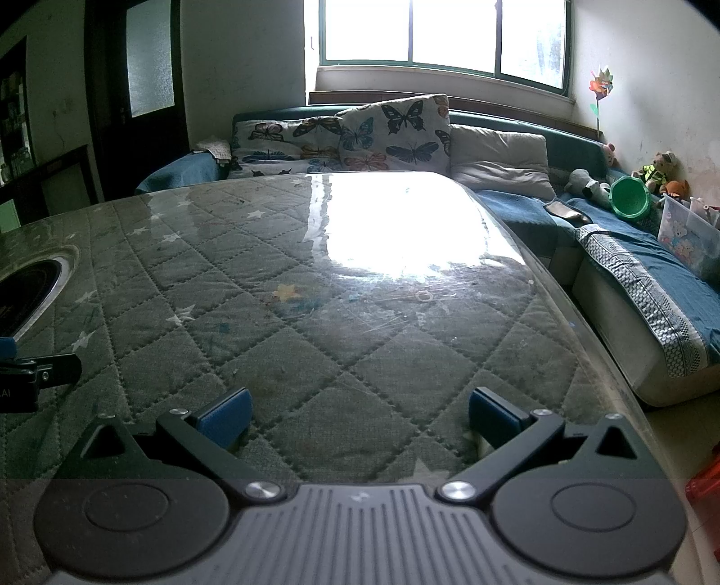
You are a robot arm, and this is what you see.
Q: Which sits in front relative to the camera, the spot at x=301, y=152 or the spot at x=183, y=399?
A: The spot at x=183, y=399
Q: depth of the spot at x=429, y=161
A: 5.2 feet
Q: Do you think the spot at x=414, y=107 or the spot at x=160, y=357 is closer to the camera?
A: The spot at x=160, y=357
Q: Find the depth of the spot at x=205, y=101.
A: 5.2 feet
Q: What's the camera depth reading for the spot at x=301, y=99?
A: 5.4 feet
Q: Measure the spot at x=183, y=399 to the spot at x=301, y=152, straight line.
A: 5.4 feet
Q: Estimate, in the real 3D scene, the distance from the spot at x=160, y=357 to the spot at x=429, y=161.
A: 5.5 feet
